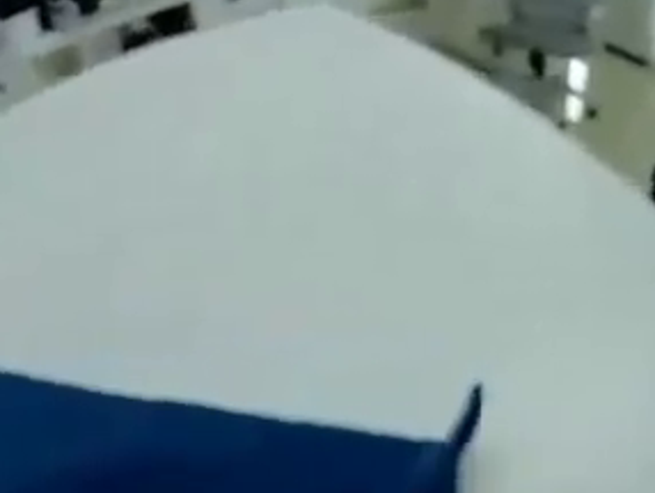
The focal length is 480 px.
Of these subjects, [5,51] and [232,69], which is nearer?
[232,69]

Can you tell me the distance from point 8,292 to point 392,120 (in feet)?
0.946

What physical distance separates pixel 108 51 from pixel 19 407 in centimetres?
455.3

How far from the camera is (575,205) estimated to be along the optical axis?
0.232 meters

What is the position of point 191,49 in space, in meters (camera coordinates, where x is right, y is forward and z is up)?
(-0.219, 0.717, 0.327)

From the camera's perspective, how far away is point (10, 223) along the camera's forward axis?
34.6 centimetres

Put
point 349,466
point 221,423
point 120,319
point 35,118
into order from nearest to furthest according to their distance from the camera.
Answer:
point 349,466, point 221,423, point 120,319, point 35,118

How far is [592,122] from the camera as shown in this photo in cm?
209.1

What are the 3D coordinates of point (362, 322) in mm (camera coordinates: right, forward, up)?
(14, 189, -30)

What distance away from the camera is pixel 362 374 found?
168 millimetres

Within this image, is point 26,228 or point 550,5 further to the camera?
point 550,5

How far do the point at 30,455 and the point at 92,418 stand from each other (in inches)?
1.34

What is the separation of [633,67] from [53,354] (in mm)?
3829

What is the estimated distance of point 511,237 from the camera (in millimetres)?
217

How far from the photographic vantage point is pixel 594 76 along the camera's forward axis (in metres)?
2.659

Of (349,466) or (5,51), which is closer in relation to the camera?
(349,466)

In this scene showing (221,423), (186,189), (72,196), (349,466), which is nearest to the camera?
(349,466)

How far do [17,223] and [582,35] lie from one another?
7.571ft

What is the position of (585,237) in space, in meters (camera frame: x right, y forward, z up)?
(0.124, 0.211, 0.009)

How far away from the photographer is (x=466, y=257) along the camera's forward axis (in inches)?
8.26

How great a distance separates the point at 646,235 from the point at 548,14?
2311mm

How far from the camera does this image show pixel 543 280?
7.54 inches

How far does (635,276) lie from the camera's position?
186mm
